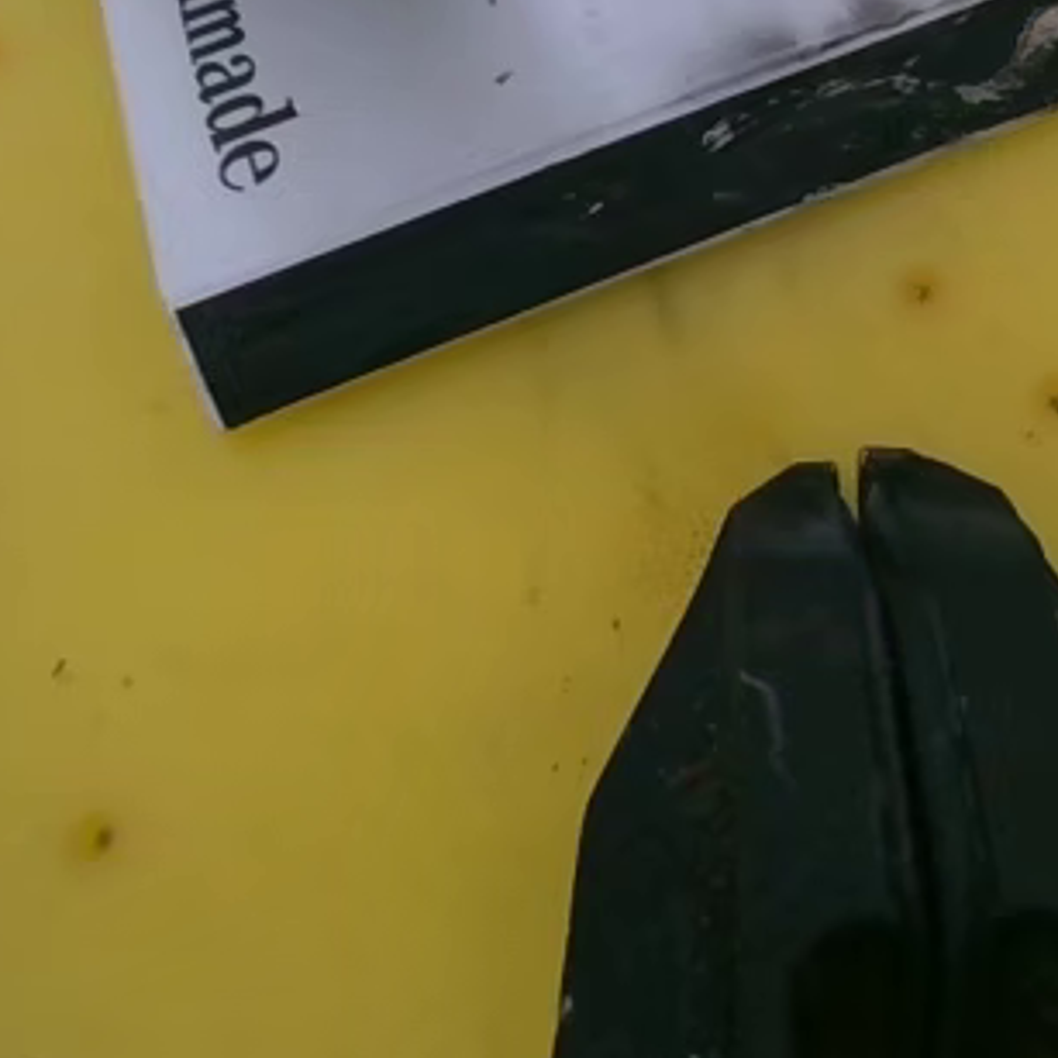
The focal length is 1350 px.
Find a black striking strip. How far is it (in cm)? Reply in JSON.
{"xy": [639, 201], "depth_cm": 11.7}
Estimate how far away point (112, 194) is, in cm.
12.6
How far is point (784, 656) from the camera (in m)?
0.072
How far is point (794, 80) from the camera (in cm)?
11.9
